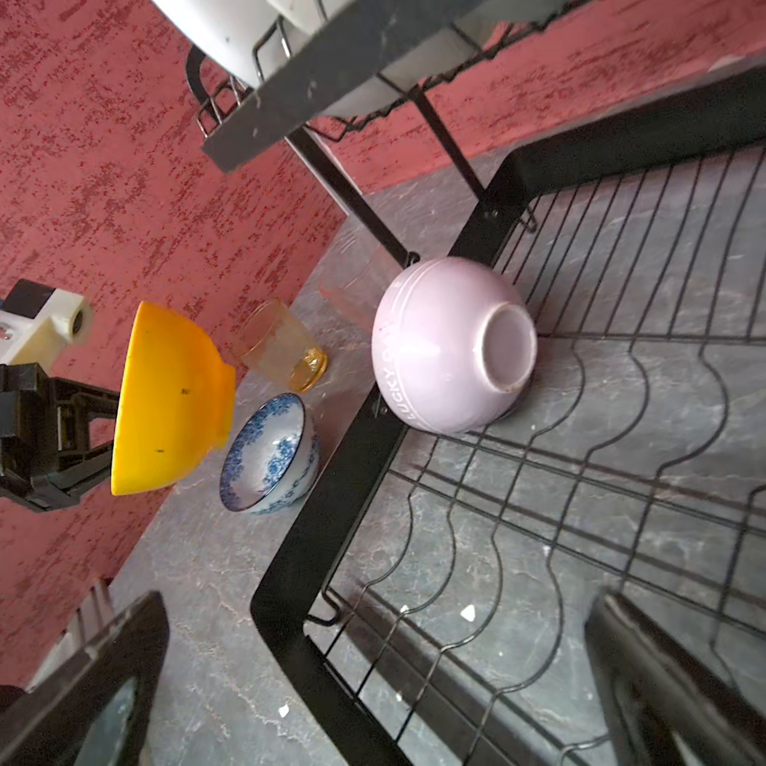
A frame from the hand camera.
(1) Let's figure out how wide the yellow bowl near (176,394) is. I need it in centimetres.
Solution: roughly 6.2 centimetres
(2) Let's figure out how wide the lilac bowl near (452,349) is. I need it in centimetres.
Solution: roughly 10.0 centimetres
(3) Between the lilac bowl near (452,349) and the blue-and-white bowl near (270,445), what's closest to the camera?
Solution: the lilac bowl
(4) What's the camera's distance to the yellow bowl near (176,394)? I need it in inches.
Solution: roughly 9.1 inches
